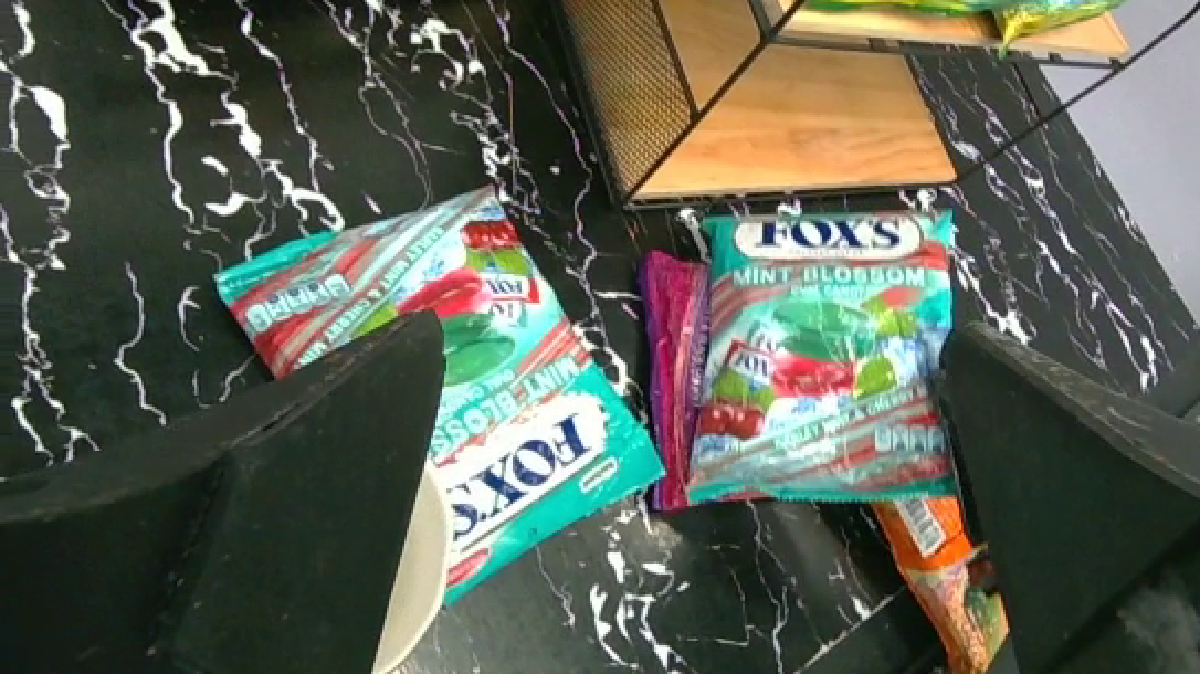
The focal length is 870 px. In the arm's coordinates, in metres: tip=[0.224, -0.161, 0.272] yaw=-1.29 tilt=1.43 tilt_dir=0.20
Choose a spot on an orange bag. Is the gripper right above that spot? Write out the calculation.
Orange bag: pixel (940, 562)
Where the gripper would land: (449, 514)
Gap right in the picture ≈ 0.279 m
Gap up in the picture ≈ 0.023 m, ignoring height (the point only appears below the landing spot because of the viewpoint)
Picture right, in the arm's axes = (cos(yaw), sin(yaw)) = (cos(-1.29), sin(-1.29)) = (0.277, -0.961)
Picture up, in the arm's axes = (-sin(yaw), cos(yaw)) = (0.961, 0.277)
Move = gap right * picture right + gap up * picture up = 0.279 * (0.277, -0.961) + 0.023 * (0.961, 0.277) = (0.099, -0.262) m
Goal = tip + move = (0.224, -0.161) + (0.099, -0.262) = (0.323, -0.423) m
Length of the move = sqrt(0.099^2 + (-0.262)^2) = 0.280 m
Lined up (within 0.02 m)? 0.280 >= 0.02, so no
